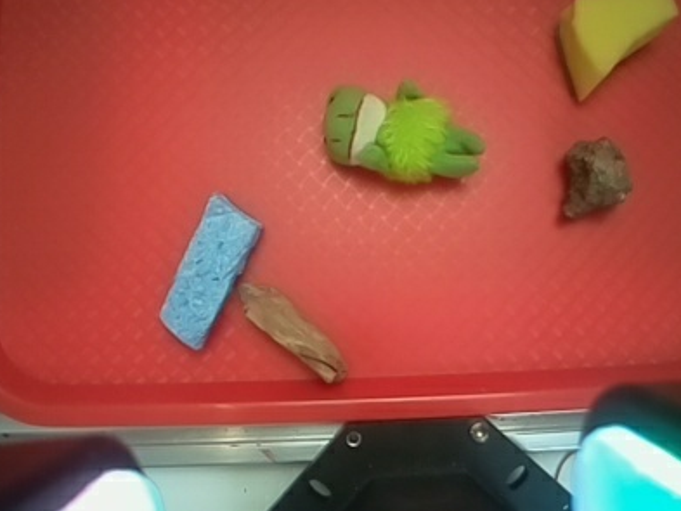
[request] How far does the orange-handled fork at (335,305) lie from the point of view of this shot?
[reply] Orange-handled fork not visible
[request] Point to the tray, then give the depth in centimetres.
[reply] (6,189), 28.8 cm
